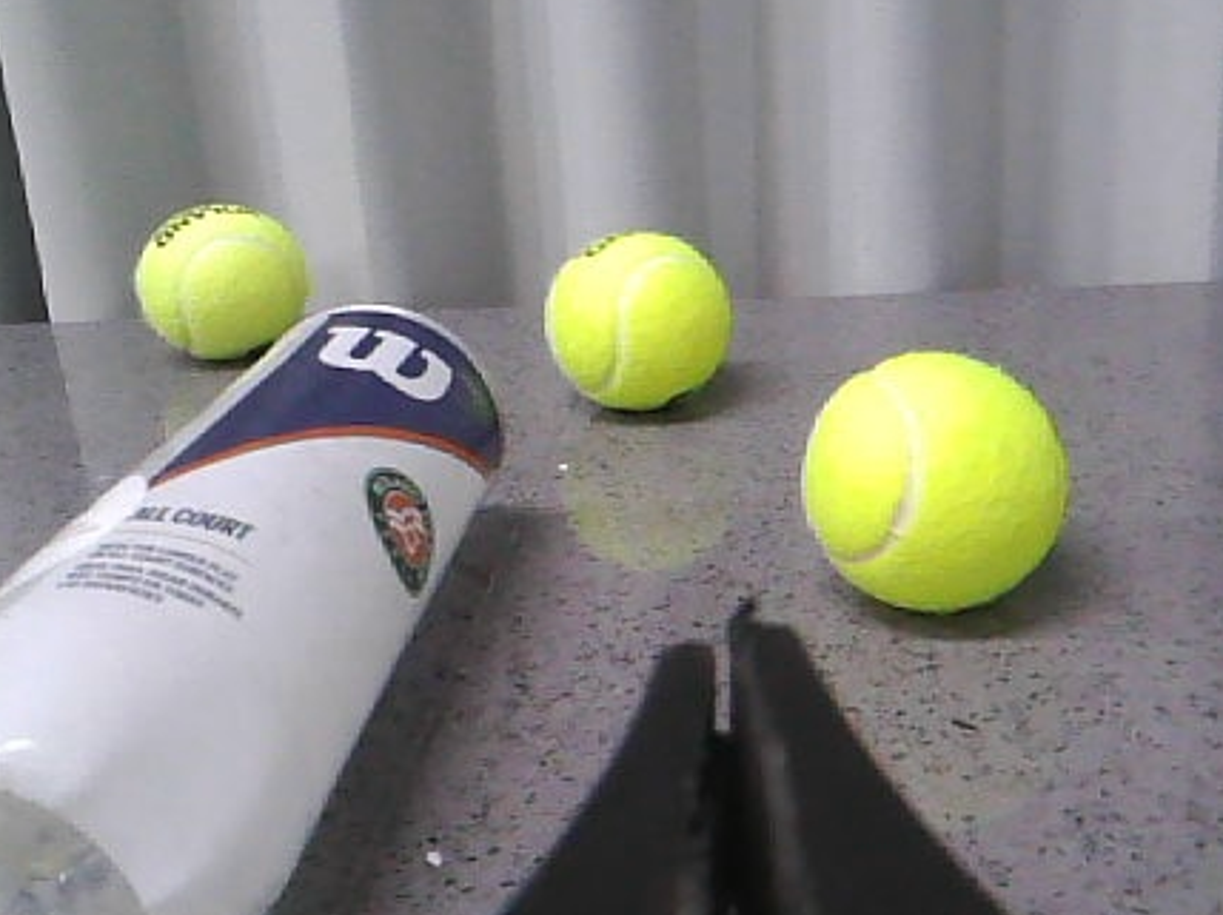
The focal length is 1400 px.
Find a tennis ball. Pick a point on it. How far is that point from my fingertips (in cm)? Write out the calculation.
Where the fingertips would meet: pixel (742, 739), depth ≈ 11.7 cm
Tennis ball: pixel (933, 457), depth ≈ 33.4 cm
Ahead = object depth - fingertip depth = 33.4 - 11.7 = 21.7 cm
Right of the fingertips ≈ 5.1 cm
Down from the fingertips ≈ -0.7 cm
Straight-line distance = sqrt(ahead^2 + right^2 + down^2) = sqrt(21.7^2 + 5.1^2 + (-0.7)^2) = 22.3 cm
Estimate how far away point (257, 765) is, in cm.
23.4
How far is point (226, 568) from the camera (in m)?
0.260
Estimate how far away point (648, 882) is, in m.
0.078
